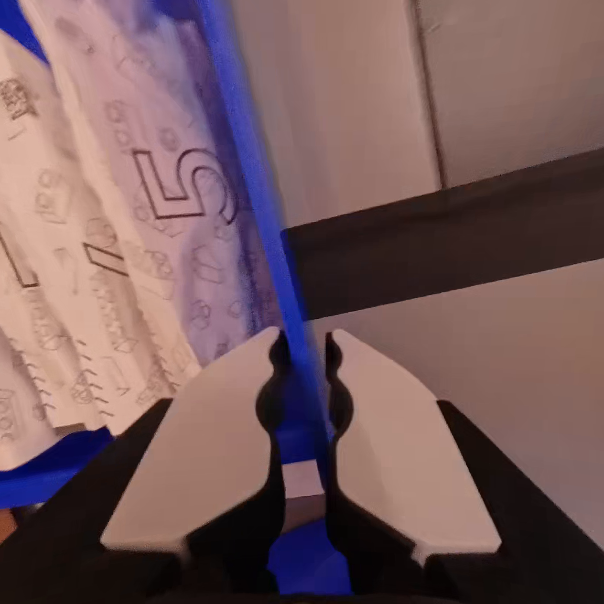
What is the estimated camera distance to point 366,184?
19.8cm

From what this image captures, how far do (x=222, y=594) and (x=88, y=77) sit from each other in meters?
0.148

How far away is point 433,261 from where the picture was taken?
19.5 cm

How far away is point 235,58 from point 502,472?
12.0 cm

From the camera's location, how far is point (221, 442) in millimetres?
78

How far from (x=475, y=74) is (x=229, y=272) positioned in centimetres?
14.0

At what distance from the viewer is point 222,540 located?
0.060 m

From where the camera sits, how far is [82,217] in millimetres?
141

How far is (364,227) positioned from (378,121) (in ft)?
0.155

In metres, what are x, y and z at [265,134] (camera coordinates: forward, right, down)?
(0.203, -0.017, -0.078)

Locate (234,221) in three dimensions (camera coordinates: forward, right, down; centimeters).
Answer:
(16.2, -2.7, -3.1)

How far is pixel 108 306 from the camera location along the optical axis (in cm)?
14.1

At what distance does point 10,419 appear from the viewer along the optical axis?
0.145m

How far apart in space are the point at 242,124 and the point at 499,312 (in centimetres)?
14.8

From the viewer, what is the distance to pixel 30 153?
5.40 inches

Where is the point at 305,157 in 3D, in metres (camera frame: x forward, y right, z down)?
(0.201, 0.002, -0.067)

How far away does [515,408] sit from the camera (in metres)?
0.193
